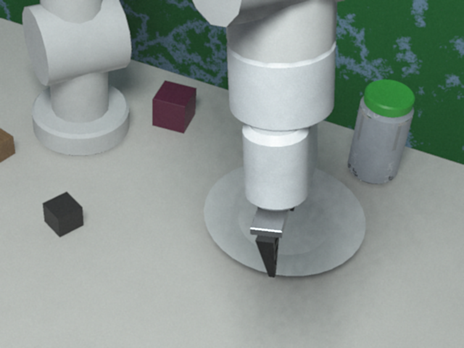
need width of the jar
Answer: 6.2 centimeters.
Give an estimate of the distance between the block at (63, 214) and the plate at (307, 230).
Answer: 28.1 centimeters.
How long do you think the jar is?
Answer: 13.1 centimeters.
